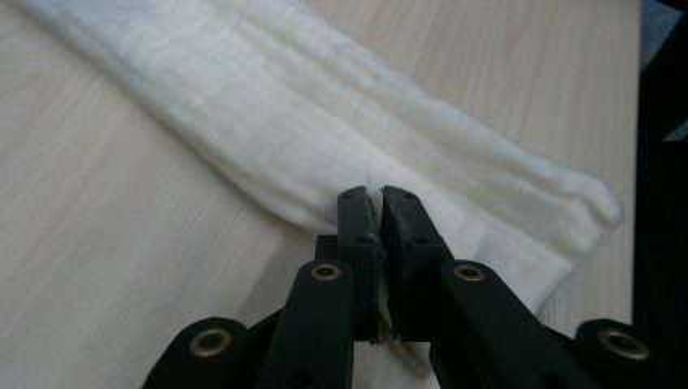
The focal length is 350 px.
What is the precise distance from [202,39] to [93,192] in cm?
6.7

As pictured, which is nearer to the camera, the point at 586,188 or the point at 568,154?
the point at 586,188

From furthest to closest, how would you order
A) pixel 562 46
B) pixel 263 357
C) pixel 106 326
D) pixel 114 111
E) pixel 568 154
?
pixel 562 46, pixel 568 154, pixel 114 111, pixel 106 326, pixel 263 357

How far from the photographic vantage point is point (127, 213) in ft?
0.38

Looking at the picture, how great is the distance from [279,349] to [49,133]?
12.6 centimetres

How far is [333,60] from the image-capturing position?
134 millimetres

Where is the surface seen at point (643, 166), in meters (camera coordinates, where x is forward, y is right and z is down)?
(0.262, 0.224, -0.022)

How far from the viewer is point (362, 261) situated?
7.7cm

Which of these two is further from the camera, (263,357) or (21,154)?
(21,154)

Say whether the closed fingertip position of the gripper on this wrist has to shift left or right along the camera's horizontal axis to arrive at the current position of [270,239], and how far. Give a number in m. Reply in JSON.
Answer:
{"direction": "left", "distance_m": 0.034}

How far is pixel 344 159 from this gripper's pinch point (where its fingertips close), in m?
0.02

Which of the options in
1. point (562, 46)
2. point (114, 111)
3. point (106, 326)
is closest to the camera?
point (106, 326)

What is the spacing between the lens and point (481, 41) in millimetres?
169

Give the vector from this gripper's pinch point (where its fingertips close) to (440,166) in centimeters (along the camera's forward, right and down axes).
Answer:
(0.8, 2.4, -1.7)

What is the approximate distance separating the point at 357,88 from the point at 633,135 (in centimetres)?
13.2

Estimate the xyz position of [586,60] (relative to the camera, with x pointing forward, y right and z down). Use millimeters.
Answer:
(175, 121, -67)

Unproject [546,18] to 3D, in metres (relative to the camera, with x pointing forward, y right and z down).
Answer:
(0.182, 0.105, -0.092)

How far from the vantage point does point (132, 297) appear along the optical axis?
108 millimetres

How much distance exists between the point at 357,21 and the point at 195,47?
75 mm

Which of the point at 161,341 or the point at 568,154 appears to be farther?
the point at 568,154

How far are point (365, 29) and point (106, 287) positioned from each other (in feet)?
0.47

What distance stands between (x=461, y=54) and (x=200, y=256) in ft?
0.47

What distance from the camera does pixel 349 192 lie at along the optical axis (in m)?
0.10

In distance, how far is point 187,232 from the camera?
4.62 inches

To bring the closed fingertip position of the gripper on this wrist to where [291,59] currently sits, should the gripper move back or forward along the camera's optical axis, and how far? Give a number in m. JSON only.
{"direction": "forward", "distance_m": 0.020}

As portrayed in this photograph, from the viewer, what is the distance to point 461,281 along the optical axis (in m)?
0.07

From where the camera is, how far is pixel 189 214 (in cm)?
12.0
